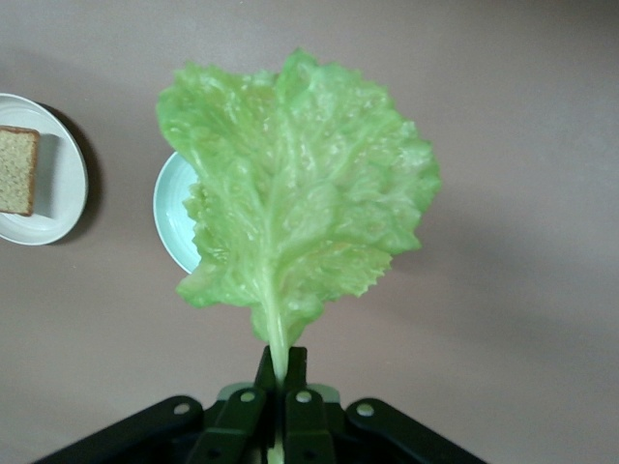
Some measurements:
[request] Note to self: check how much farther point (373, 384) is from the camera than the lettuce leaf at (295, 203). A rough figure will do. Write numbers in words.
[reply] thirty-eight centimetres
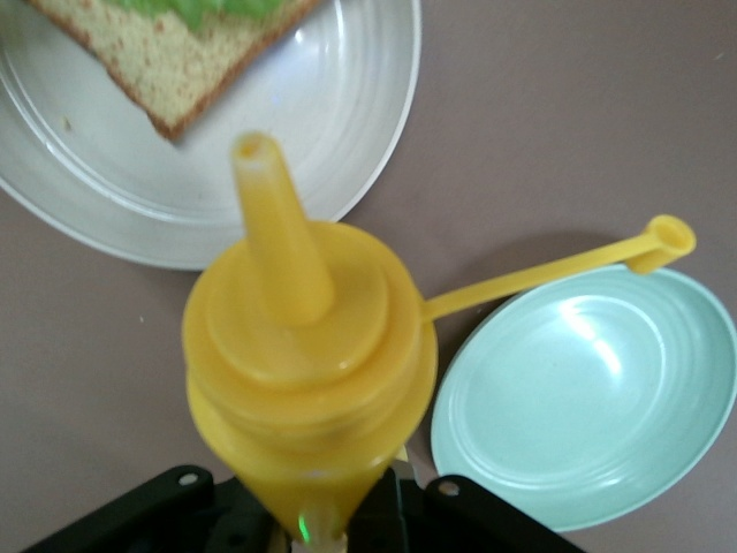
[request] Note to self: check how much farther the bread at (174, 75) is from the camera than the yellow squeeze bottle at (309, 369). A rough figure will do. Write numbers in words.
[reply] ten centimetres
